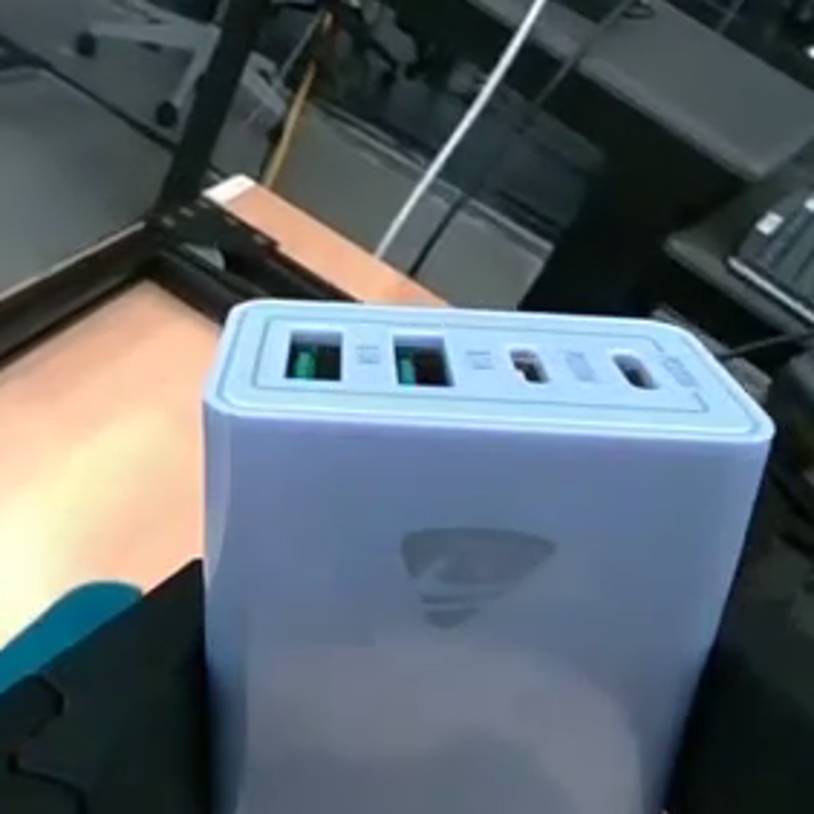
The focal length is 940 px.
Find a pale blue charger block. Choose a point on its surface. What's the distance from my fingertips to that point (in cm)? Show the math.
Where the fingertips would meet: pixel (424, 600), depth ≈ 11.0 cm
Pale blue charger block: pixel (474, 572), depth ≈ 7.9 cm
Ahead = object depth − fingertip depth = 7.9 − 11.0 = -3.1 cm
Right of the fingertips ≈ 0.2 cm
Down from the fingertips ≈ -0.7 cm
Straight-line distance = √(ahead² + right² + down²) = √((-3.1)² + 0.2² + (-0.7)²) = 3.2 cm
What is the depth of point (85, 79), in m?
2.620
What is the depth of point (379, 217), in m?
2.702
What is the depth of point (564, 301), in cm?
87.6
